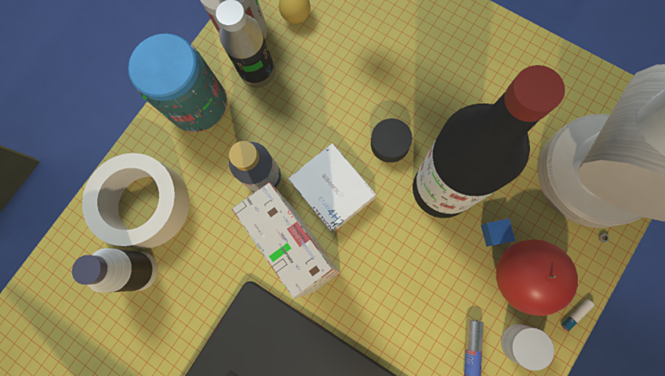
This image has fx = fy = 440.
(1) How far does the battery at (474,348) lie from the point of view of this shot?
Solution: 19.7in
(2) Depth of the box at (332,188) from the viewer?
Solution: 21.2in
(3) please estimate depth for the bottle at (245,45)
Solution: 19.7in
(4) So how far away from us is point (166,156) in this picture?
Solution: 23.1in
